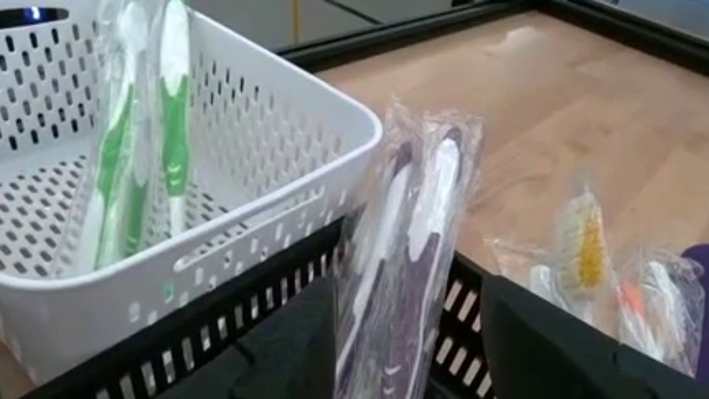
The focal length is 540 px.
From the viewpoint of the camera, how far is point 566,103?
0.477 metres

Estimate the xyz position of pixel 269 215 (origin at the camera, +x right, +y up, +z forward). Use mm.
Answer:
(-28, -5, 178)

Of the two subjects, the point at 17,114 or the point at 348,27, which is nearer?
the point at 17,114

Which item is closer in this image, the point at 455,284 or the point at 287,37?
the point at 455,284

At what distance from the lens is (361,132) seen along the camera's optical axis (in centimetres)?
21.8

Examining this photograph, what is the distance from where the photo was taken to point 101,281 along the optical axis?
0.429 ft

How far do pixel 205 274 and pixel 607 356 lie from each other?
0.407 ft

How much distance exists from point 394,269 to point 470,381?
0.252 ft

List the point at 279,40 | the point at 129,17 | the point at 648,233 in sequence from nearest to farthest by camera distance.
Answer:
1. the point at 129,17
2. the point at 648,233
3. the point at 279,40

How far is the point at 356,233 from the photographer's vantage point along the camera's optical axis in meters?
0.193

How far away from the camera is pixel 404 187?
0.657ft

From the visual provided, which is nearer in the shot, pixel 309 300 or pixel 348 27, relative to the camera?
pixel 309 300

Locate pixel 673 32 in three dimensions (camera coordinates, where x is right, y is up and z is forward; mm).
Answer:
(402, 211, 665)

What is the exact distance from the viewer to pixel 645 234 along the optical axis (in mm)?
334

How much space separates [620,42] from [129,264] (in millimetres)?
678

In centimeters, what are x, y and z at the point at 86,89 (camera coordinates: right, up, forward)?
(-15.2, 6.2, 30.2)

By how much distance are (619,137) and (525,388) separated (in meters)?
0.412

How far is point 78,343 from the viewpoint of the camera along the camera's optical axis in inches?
5.61

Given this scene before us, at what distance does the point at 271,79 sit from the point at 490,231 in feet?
0.503

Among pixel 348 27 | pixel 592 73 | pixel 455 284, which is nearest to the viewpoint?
pixel 455 284

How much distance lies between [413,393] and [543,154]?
288 mm

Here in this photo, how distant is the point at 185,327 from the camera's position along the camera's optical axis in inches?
6.52

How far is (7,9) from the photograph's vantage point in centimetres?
25.3
